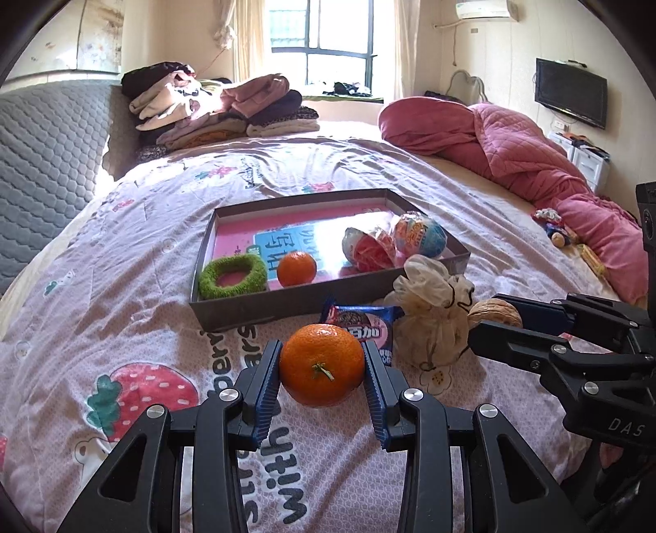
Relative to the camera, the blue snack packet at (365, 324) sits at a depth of 18.9 cm.
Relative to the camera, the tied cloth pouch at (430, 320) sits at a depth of 19.4 cm.
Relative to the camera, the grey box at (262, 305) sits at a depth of 21.7 cm.
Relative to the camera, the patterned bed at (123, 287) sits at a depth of 25.3 cm.
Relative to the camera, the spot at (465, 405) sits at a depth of 16.0 cm.
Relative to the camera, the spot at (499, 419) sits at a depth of 5.8 cm.
